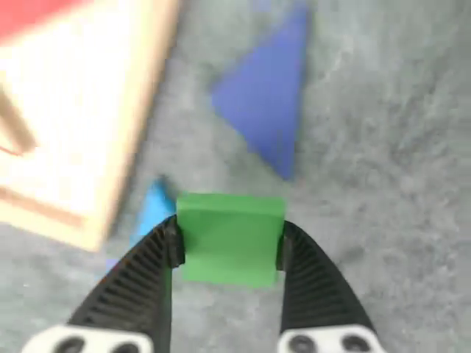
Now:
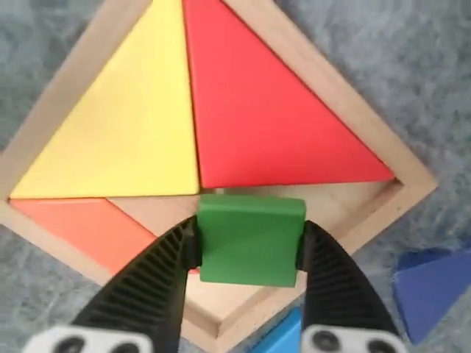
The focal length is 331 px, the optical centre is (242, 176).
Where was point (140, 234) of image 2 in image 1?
out of view
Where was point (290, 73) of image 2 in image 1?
out of view
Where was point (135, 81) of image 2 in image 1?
out of view
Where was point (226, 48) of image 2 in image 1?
out of view
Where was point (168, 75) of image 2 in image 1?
out of view
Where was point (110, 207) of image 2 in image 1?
out of view
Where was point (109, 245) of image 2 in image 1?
out of view
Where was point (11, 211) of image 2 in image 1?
out of view
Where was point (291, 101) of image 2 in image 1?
out of view
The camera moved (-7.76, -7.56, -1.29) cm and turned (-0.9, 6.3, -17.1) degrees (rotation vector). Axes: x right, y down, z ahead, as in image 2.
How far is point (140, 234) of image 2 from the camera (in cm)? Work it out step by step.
Same point in image 1: out of view, so can't triangulate
Estimated depth ≈ 12.8 cm
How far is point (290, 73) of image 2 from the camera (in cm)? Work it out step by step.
Same point in image 1: out of view, so can't triangulate
Estimated depth ≈ 10.6 cm
